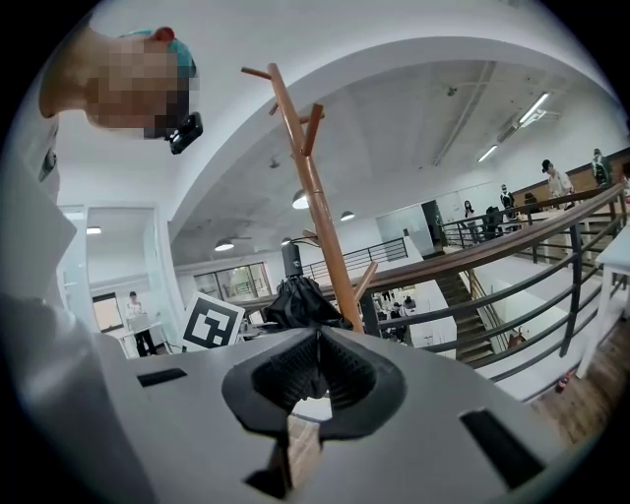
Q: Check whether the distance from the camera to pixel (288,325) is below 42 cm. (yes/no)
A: Yes
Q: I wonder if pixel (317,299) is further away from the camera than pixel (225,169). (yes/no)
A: No
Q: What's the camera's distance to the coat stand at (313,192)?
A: 25 cm
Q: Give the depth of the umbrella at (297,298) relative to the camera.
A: 23 cm
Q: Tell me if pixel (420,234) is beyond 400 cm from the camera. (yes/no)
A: Yes
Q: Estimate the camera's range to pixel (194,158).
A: 114 cm
